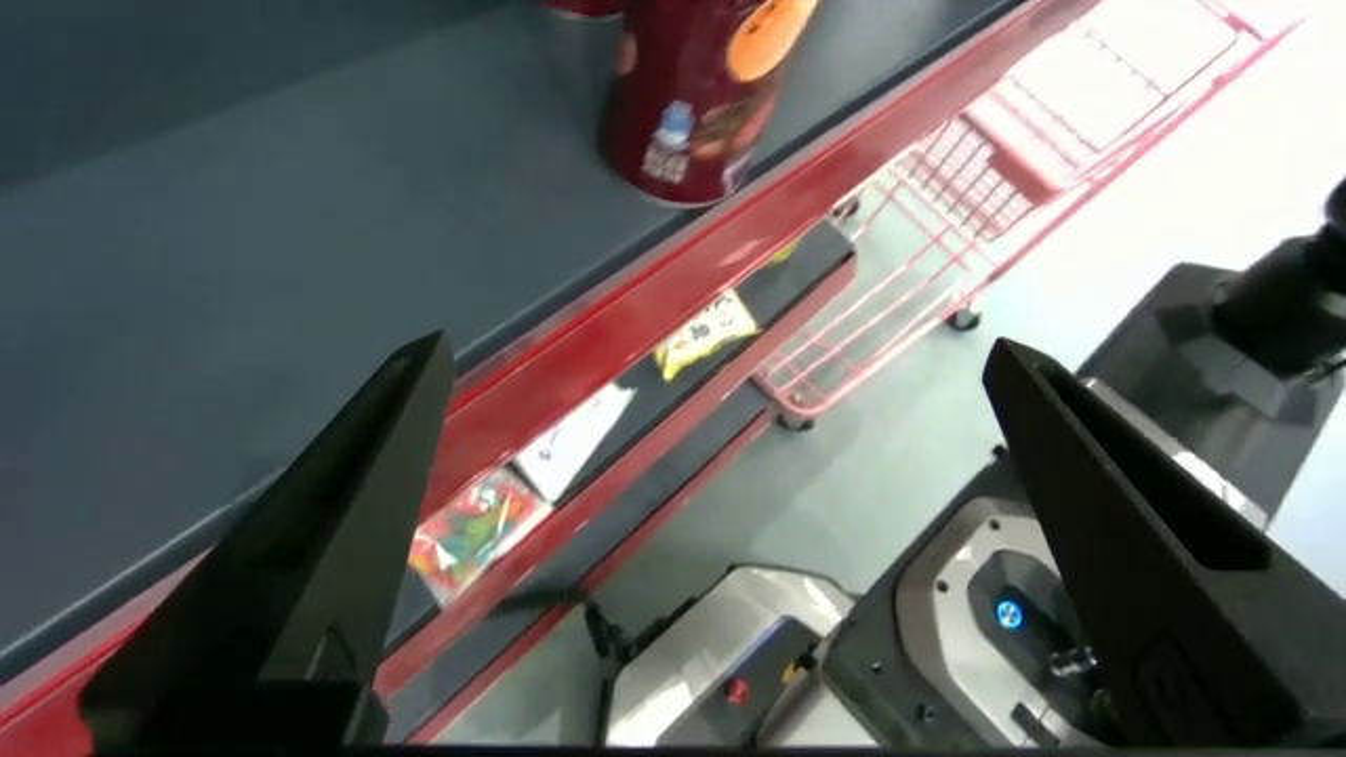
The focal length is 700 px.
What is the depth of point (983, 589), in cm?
40.6
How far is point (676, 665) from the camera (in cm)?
92.6
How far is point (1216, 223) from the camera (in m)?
1.951
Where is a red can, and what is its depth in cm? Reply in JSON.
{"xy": [707, 49], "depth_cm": 22.6}
